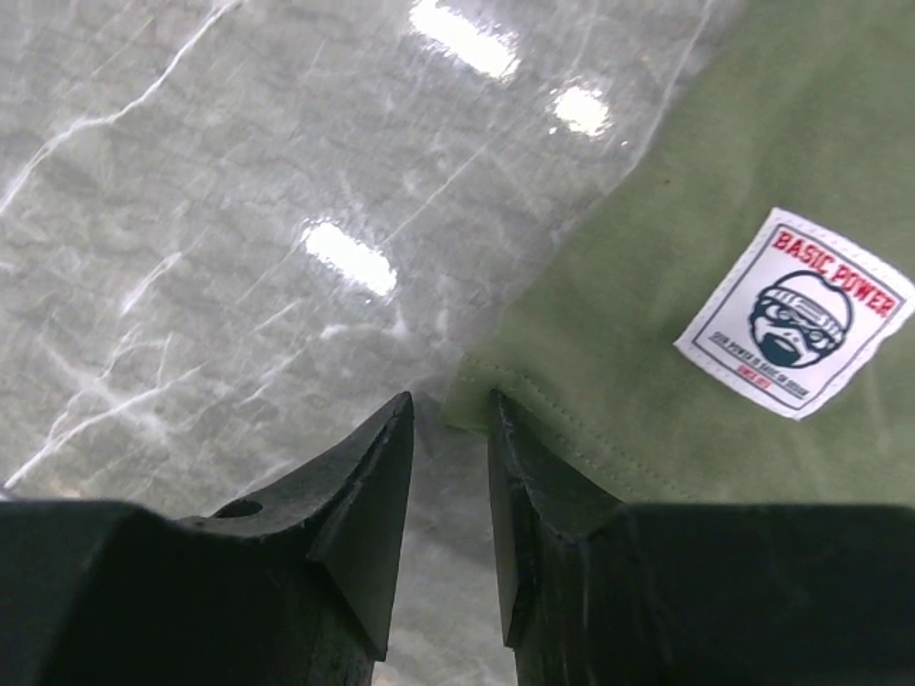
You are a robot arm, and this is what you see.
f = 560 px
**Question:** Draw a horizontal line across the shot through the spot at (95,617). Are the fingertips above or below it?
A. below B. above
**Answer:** B

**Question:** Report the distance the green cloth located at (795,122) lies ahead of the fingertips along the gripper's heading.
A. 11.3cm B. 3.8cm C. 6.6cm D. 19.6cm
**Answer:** B

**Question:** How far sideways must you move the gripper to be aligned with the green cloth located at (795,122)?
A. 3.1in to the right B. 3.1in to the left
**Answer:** A

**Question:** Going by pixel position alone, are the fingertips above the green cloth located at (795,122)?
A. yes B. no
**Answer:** B

